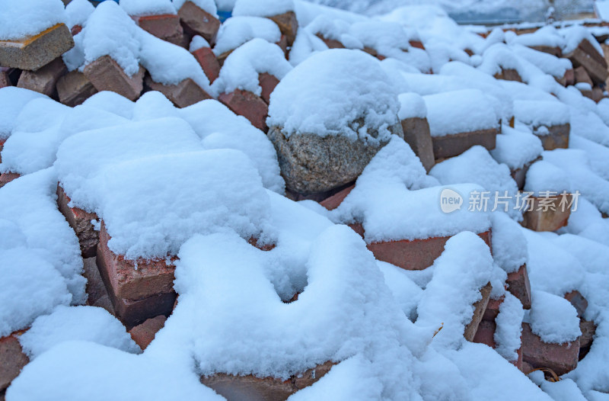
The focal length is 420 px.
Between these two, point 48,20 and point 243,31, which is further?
point 243,31

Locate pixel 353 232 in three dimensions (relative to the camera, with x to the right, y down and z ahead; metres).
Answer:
(0.15, 0.10, 1.29)

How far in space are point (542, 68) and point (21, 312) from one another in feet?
18.2

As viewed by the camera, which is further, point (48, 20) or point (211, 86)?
point (211, 86)

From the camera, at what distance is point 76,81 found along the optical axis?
226 centimetres

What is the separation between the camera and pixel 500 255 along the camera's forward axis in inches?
71.2

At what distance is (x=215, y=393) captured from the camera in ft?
3.31

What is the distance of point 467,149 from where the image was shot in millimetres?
2596

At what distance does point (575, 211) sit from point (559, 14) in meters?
10.1

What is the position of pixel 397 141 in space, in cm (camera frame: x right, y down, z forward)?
(46, -29, 210)

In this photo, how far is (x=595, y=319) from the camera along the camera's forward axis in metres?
2.17

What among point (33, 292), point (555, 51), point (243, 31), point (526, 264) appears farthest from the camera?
point (555, 51)

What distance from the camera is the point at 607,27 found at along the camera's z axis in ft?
24.1

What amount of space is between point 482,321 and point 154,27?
257 centimetres

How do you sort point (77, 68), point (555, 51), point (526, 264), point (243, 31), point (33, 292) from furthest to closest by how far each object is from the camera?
point (555, 51)
point (243, 31)
point (77, 68)
point (526, 264)
point (33, 292)

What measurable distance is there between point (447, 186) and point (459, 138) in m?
0.73

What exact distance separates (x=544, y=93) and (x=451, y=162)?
89.9 inches

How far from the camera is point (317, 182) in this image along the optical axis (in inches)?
78.5

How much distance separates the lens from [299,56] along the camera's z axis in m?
3.24

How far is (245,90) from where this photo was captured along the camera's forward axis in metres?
2.40

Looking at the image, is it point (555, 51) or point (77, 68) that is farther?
point (555, 51)

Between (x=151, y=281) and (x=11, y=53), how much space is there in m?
1.65

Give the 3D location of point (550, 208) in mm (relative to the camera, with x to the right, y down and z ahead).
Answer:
(1542, 50, 2658)
